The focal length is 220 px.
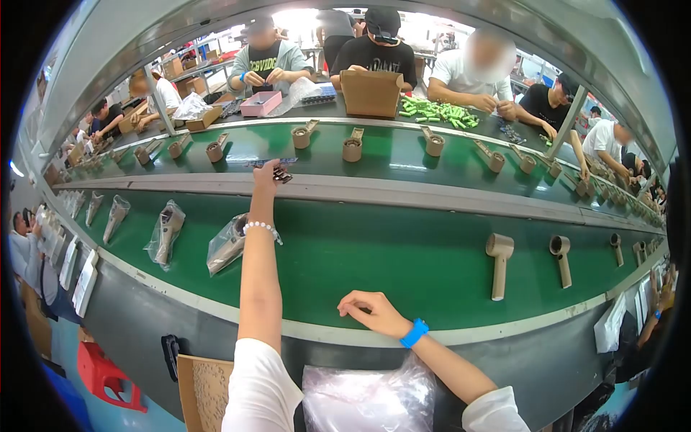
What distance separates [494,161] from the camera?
0.650m

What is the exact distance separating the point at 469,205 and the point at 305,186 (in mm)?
470

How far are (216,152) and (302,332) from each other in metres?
0.686

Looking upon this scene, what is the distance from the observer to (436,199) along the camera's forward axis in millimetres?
570

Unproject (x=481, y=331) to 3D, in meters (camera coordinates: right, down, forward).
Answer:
(0.280, 0.247, 0.352)

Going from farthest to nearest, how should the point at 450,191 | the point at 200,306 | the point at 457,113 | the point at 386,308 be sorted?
the point at 457,113 > the point at 450,191 > the point at 200,306 > the point at 386,308

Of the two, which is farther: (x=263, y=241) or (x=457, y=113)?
(x=457, y=113)

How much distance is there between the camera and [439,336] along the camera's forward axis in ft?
1.117

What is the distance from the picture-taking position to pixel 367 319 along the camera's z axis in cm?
34.5

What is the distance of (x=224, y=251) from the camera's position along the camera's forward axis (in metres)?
0.438

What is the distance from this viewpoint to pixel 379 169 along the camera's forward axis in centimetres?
81.1

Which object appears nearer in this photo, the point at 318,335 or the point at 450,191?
the point at 318,335

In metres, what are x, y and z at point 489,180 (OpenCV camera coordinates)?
(0.553, -0.127, 0.725)

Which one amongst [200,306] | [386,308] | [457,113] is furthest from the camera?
[457,113]

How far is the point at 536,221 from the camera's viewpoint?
0.528 metres

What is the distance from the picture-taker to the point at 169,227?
0.465 m

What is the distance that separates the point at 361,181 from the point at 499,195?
1.461 feet

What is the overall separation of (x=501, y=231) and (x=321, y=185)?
20.61 inches

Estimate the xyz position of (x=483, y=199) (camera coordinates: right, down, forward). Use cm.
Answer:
(40.5, -4.2, 56.8)

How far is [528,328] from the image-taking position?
33.3 cm

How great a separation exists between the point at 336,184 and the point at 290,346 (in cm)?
41.5

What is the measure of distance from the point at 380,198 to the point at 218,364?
0.558 metres

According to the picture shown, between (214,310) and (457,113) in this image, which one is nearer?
(214,310)
